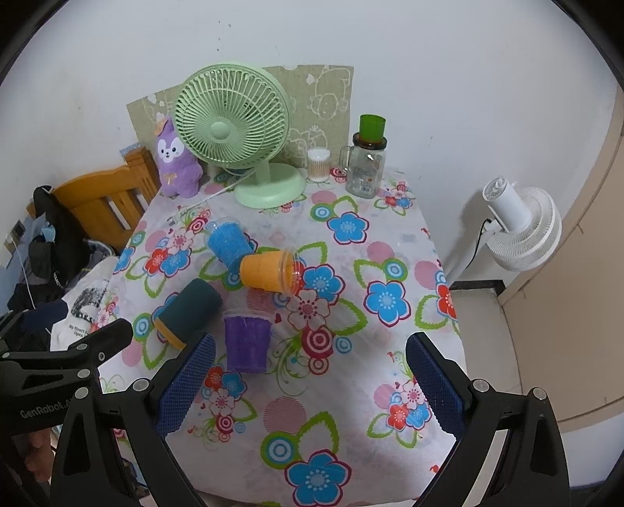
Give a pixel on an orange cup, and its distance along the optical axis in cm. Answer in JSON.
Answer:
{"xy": [268, 270], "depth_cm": 35.4}

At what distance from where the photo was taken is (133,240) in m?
0.488

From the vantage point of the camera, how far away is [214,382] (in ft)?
1.022

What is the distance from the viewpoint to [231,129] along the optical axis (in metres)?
0.331

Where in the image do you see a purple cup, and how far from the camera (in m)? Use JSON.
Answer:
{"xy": [249, 343], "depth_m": 0.291}

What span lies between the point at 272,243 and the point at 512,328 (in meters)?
1.456

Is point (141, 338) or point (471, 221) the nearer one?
point (141, 338)

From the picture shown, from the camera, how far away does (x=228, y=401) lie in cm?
29.4

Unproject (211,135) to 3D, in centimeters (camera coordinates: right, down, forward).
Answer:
(-16.8, -22.3, 33.9)

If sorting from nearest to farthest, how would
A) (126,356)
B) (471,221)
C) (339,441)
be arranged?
(339,441) < (126,356) < (471,221)

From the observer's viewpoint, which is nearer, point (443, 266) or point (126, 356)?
point (126, 356)

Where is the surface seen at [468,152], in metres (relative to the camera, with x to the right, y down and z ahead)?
(0.476, -0.343, 0.545)

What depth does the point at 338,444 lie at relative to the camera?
0.850 ft

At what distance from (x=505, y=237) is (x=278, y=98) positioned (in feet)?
2.314

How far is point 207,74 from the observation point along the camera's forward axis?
0.257 meters

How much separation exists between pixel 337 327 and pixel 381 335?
7.0cm

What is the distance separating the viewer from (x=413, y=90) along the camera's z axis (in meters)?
0.427

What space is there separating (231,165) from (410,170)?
0.499m

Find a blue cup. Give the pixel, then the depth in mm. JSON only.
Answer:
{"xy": [229, 243], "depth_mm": 393}

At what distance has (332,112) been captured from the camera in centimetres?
50.1
